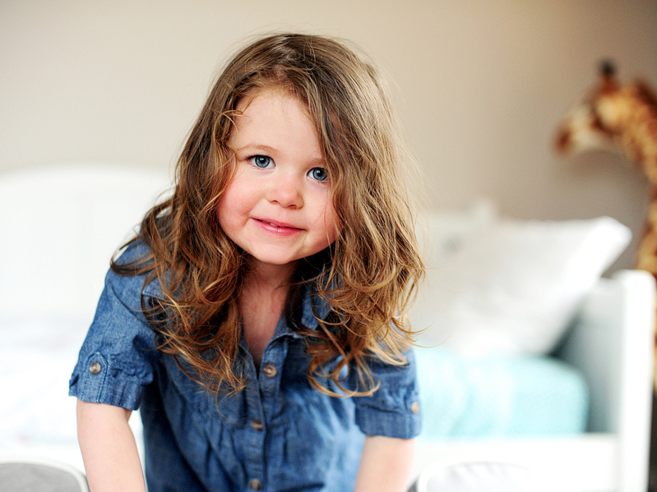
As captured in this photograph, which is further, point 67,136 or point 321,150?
point 67,136

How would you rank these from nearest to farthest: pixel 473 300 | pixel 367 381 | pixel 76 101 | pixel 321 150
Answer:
pixel 321 150
pixel 367 381
pixel 473 300
pixel 76 101

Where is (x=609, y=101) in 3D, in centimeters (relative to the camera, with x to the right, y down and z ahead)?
(88, -45, 177)

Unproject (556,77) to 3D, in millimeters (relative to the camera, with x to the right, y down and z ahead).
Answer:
(796, -589, 1986)

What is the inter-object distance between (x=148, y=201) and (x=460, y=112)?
1.08 metres

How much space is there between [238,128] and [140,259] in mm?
186

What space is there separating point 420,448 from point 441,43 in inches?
52.9

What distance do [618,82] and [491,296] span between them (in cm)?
99

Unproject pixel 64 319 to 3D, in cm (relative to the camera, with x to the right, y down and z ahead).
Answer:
(-68, 19, 145)

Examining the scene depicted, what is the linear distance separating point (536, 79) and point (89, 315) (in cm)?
164

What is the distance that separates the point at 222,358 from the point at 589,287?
1.05 meters

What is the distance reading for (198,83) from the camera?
170 centimetres

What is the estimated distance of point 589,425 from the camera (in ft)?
4.21

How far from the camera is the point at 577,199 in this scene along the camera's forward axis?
2.03 metres

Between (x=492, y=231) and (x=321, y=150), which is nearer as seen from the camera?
(x=321, y=150)

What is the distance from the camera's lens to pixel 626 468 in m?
1.21

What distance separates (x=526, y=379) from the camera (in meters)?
1.20

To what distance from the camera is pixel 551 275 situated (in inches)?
52.9

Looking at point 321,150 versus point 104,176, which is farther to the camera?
point 104,176

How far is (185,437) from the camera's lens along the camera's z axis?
670 mm

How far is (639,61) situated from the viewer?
2004 millimetres

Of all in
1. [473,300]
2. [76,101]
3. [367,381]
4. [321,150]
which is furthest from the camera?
[76,101]

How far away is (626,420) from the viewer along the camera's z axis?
3.92 feet
